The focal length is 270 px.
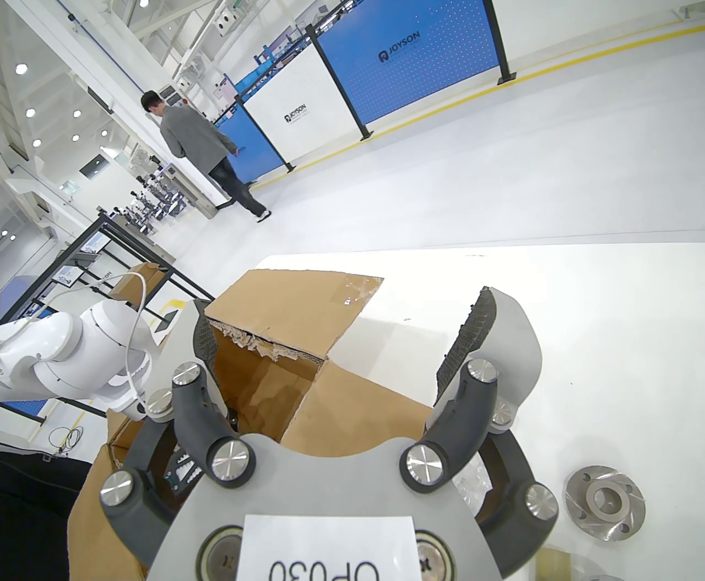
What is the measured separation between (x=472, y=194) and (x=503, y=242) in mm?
437

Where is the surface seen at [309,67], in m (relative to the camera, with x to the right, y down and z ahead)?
(-0.232, -2.285, 2.639)

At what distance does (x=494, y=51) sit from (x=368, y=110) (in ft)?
4.094

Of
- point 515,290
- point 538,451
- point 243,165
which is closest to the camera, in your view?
point 538,451

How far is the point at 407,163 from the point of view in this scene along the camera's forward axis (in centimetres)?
206.6

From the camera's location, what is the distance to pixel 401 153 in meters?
2.215

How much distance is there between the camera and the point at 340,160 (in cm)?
296.3

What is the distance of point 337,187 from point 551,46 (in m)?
1.986

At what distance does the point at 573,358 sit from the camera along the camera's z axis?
0.271 metres

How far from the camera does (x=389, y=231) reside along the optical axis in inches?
64.59

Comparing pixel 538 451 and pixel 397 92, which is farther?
pixel 397 92

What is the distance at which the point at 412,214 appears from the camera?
5.300 ft

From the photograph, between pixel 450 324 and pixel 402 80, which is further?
pixel 402 80

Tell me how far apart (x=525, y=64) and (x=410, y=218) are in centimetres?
172.6

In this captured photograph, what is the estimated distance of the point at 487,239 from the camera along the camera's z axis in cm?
119.1

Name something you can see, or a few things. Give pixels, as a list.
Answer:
- metal flange (603, 504)

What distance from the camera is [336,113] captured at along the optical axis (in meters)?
2.920

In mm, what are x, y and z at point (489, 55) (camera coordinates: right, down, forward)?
(1258, -1834, 1892)
